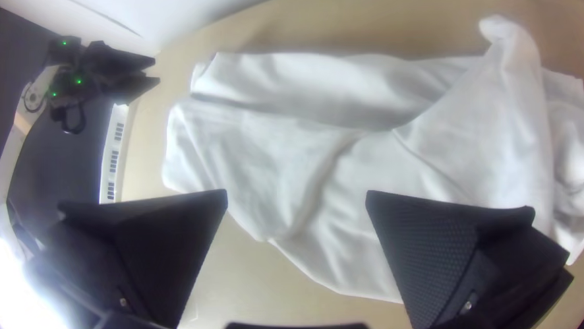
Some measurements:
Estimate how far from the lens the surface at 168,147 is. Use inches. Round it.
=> around 14 inches
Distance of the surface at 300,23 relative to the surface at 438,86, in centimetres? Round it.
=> around 21 centimetres
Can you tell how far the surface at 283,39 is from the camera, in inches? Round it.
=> around 11 inches
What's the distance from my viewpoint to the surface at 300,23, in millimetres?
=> around 268 millimetres
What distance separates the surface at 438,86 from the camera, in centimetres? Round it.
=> around 15 centimetres
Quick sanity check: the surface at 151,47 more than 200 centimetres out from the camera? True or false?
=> false
